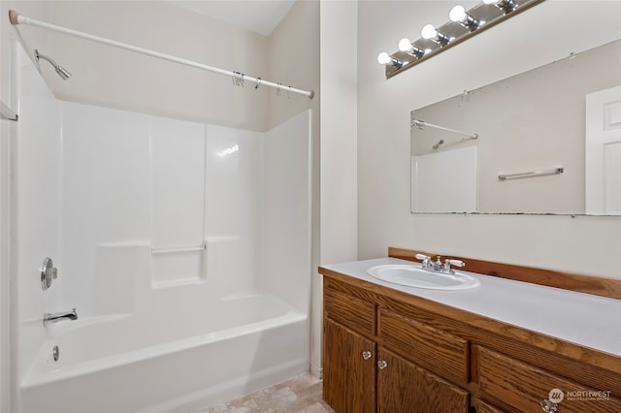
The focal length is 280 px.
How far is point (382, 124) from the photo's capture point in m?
1.92

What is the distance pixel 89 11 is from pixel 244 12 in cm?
116

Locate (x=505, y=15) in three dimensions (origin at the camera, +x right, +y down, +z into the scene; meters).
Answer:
(0.89, -0.88, 1.27)

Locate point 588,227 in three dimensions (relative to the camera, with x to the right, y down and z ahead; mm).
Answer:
(1049, 79, 1045)

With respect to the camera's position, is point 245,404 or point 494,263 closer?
point 494,263

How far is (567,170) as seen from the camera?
3.58 feet

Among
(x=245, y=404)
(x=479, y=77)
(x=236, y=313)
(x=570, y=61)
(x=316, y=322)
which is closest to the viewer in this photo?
(x=570, y=61)

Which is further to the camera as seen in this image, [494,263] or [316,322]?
[316,322]

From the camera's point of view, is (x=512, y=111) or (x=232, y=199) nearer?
(x=512, y=111)

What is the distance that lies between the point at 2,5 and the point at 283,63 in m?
1.75

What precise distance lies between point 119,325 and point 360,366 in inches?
70.2

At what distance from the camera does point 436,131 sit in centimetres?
158

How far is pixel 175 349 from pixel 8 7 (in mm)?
1798

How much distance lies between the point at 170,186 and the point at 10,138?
3.51 ft

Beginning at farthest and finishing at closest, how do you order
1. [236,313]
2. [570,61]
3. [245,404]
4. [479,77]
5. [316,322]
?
[236,313] → [316,322] → [245,404] → [479,77] → [570,61]

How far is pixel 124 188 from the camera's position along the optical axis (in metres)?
2.09

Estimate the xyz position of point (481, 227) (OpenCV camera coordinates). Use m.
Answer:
(0.85, 0.10, 1.37)

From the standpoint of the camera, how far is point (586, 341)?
0.65 meters

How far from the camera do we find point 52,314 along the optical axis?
160 cm

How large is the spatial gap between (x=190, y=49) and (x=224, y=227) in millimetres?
1615

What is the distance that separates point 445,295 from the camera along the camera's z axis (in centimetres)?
101

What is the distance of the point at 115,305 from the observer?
6.66 ft

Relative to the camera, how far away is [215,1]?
234 cm
